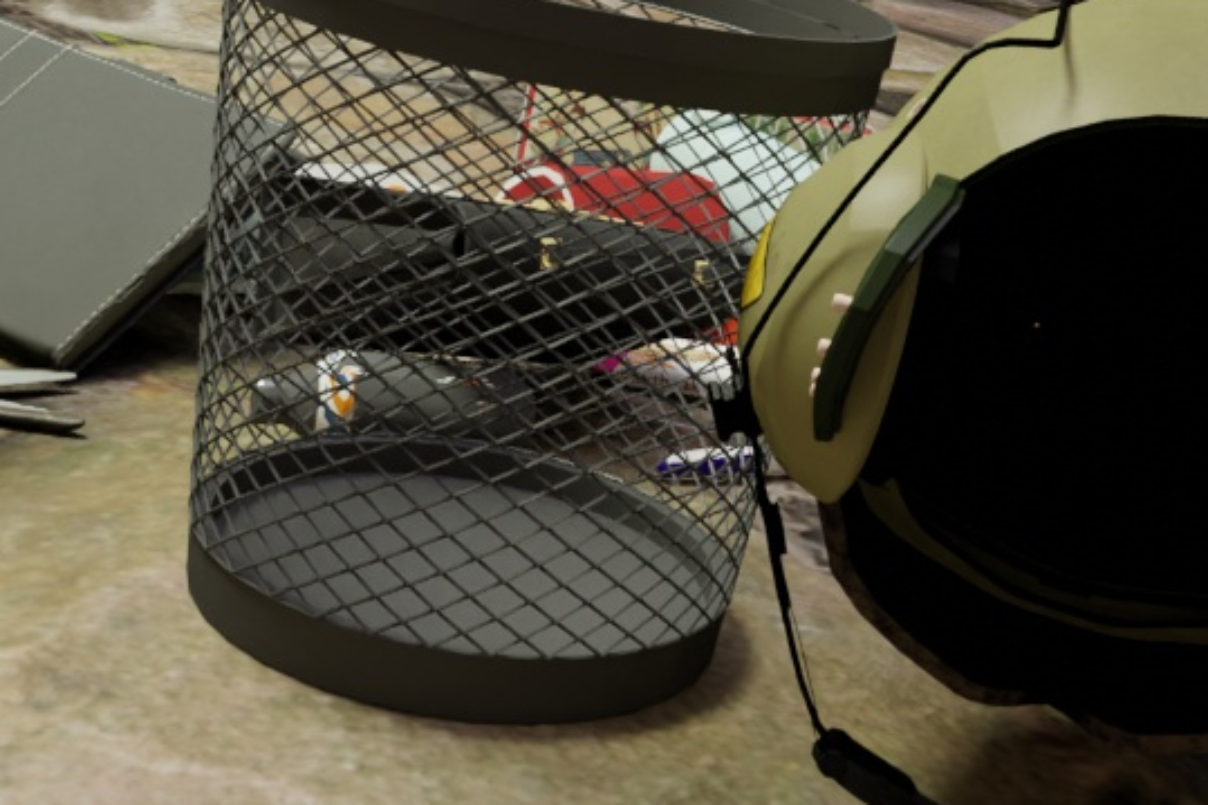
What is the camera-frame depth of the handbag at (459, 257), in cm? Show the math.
Edge pixels: (240, 238), (734, 304)
Real size across the view: about 21.3 cm
Size in pixels = sqrt((734 - 240)^2 + (304 - 238)^2) = 498 px
Focal length: about 2060 px
Distance from the camera = focal length * real size / size in pixels = 2060 * 21.3 / 498 = 88.1 cm
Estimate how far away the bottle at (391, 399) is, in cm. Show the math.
Edge pixels: (251, 390), (531, 396)
Real size across the view: about 11.3 cm
Size in pixels = sqrt((531 - 251)^2 + (396 - 390)^2) = 280 px
Distance from the camera = focal length * real size / size in pixels = 2060 * 11.3 / 280 = 83.1 cm
